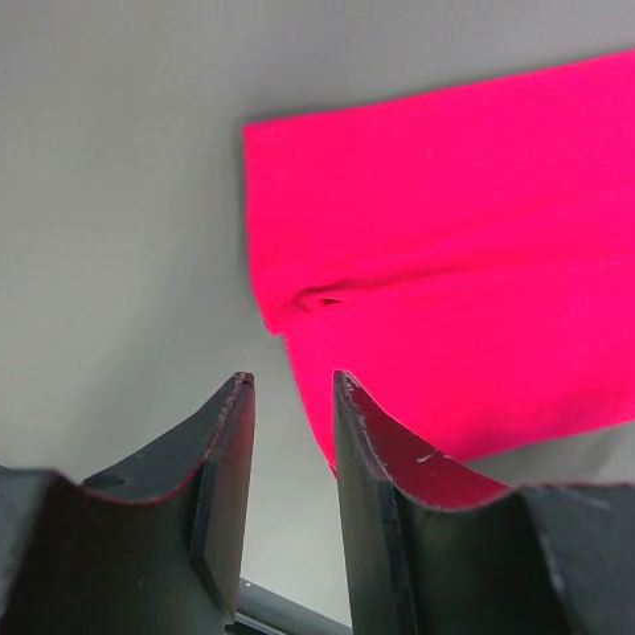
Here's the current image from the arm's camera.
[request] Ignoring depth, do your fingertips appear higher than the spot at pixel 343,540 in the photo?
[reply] Yes.
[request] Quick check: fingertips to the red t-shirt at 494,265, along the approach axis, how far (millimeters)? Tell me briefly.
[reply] 123 millimeters along the approach axis.
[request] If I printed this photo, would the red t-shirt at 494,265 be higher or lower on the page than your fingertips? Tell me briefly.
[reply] In the photo, the red t-shirt at 494,265 appears higher than the fingertips.
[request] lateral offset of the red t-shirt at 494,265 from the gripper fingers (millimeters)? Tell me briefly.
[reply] Approximately 110 millimeters to the right.
